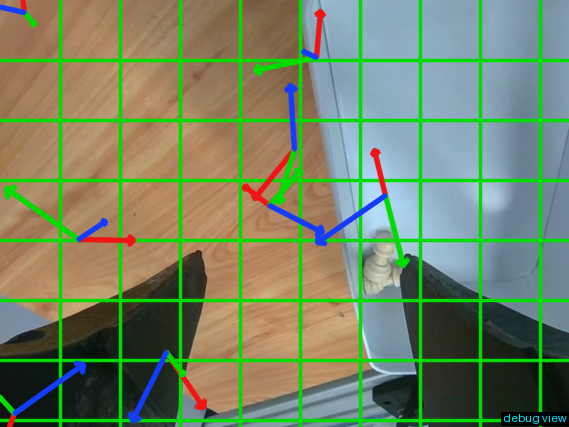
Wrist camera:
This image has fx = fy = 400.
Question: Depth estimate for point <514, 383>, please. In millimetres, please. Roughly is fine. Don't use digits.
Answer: Sixty-seven millimetres.

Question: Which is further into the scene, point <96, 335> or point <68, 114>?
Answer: Point <68, 114>.

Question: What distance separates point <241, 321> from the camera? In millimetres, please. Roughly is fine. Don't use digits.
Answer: Three hundred millimetres.

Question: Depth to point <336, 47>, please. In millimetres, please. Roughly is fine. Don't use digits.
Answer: One hundred sixty-one millimetres.

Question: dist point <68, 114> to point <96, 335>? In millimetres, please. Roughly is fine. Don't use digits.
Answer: One hundred sixty-four millimetres.

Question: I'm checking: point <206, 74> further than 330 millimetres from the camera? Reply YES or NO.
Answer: NO.

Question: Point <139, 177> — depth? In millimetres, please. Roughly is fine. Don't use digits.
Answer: Two hundred twenty-two millimetres.

